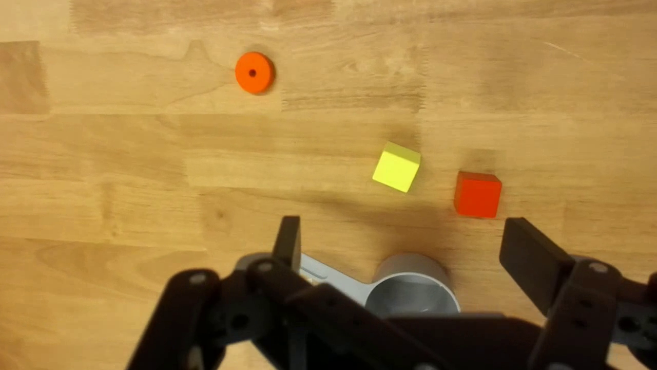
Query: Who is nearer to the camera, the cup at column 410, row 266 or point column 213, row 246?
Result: the cup at column 410, row 266
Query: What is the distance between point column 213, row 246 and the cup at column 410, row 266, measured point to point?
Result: 22.1 centimeters
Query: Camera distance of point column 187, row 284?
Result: 10.4 centimeters
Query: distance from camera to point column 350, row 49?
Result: 34.1 centimeters
